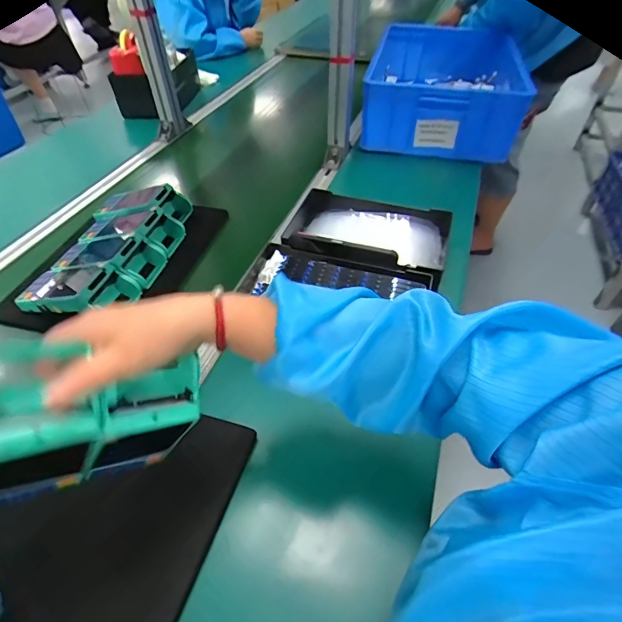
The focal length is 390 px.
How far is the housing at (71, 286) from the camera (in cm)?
58.4
